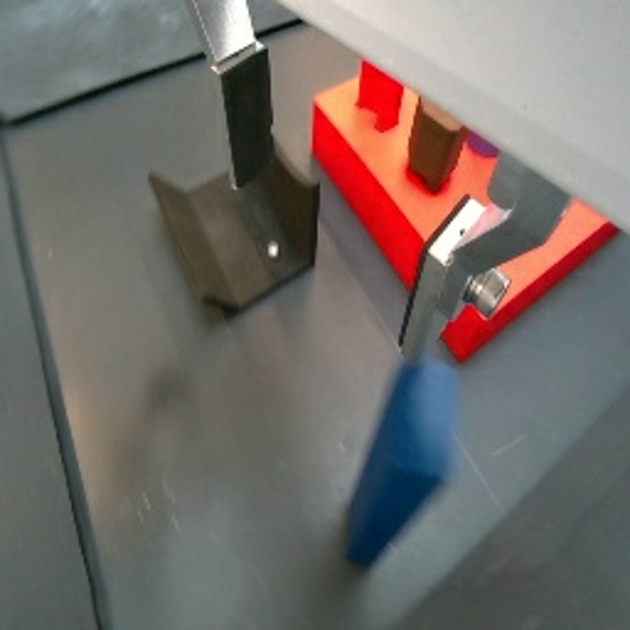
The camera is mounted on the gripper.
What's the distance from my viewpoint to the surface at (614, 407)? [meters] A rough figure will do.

0.29 m.

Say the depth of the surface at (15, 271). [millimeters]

325 mm.

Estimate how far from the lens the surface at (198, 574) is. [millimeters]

245 mm.

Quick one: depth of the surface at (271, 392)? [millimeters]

299 mm.

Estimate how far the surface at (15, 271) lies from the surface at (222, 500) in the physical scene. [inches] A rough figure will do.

9 in.

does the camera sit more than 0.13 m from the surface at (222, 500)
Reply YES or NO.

YES.

